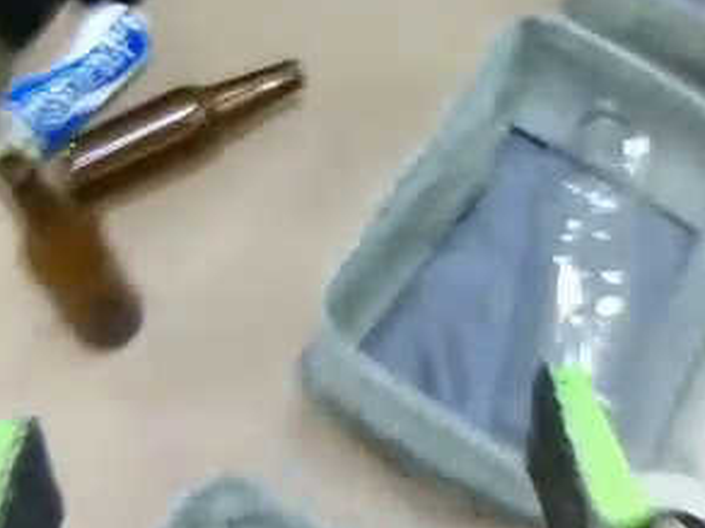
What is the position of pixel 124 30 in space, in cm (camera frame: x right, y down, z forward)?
(-17.8, -18.4, 65.5)

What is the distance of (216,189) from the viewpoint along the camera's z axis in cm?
63.7

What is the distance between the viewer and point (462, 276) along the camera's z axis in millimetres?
595

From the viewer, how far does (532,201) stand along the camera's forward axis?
61.9 cm

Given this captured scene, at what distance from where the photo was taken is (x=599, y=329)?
0.57 m

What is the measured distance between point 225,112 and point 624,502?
1.809 ft

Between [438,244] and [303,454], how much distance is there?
0.17 m

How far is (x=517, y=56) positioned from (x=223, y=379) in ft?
0.97

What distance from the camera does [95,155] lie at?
1.984ft

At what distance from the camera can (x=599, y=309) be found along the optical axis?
0.58m

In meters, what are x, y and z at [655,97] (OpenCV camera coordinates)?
(0.210, -0.110, 0.571)

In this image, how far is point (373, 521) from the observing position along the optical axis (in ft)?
1.73

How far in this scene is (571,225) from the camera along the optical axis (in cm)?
60.8

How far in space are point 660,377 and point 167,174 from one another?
1.246 ft

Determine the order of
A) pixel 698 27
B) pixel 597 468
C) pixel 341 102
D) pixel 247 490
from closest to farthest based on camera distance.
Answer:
pixel 597 468, pixel 247 490, pixel 698 27, pixel 341 102

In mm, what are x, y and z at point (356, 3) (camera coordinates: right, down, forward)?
(6, -220, 720)

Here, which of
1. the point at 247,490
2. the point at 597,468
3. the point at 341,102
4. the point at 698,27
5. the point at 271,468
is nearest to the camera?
the point at 597,468

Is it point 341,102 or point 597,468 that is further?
point 341,102

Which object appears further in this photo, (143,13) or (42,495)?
(143,13)

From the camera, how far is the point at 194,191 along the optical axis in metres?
0.64

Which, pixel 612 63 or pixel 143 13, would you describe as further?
pixel 143 13

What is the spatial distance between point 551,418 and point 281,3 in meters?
0.64

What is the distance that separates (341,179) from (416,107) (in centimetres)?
8.8
